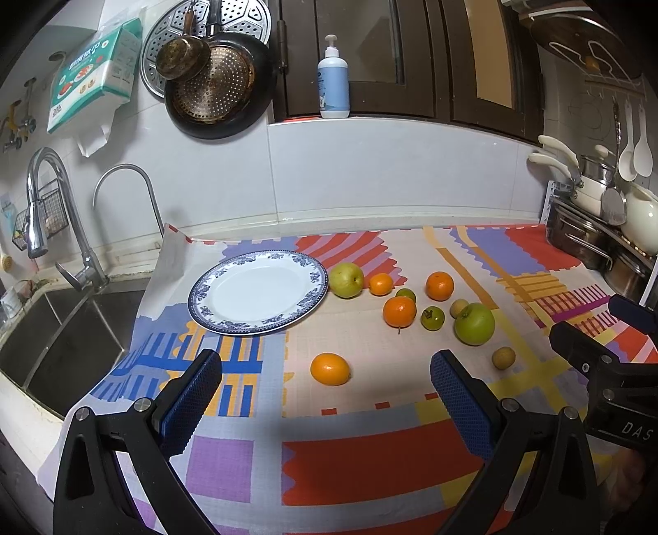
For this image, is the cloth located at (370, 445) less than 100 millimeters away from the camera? no
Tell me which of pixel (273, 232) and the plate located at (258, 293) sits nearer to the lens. That would be the plate located at (258, 293).
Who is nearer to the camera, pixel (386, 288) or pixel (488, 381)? Pixel (488, 381), by the look of it.
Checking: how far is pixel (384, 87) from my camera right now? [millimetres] Pixel (384, 87) sits about 421 millimeters away.
